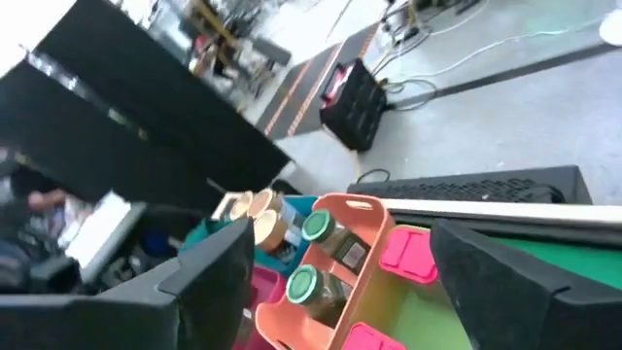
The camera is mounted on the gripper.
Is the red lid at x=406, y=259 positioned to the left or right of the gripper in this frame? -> Right.
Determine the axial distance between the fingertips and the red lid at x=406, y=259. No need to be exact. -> About 162 millimeters.
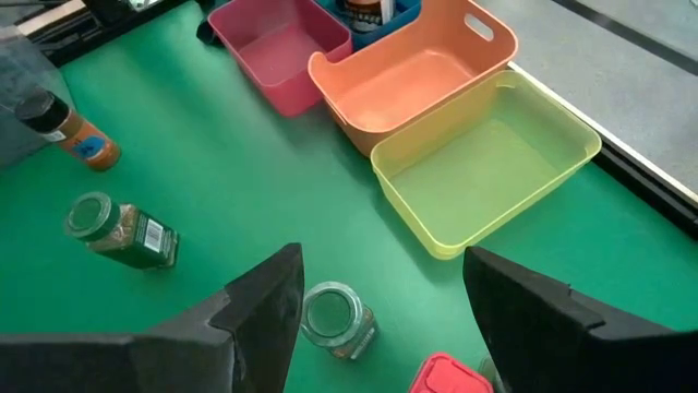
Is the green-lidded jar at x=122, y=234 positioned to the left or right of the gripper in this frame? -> Left.
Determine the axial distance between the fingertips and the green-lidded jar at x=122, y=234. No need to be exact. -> About 195 millimeters.
